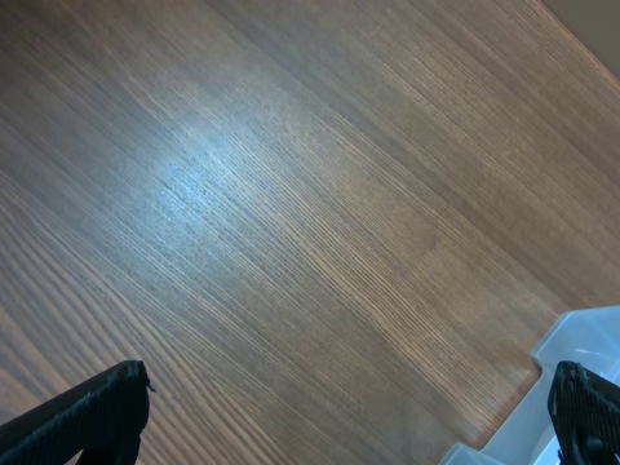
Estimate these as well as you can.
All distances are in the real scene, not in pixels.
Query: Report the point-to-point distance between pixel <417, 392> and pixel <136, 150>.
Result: 314mm
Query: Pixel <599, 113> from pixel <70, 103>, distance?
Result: 510mm
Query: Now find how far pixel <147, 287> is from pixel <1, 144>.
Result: 163mm
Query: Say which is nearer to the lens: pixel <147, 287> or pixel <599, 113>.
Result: pixel <147, 287>
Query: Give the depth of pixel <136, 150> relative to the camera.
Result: 367mm
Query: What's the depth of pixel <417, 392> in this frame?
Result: 351mm
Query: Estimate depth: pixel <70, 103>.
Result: 369mm
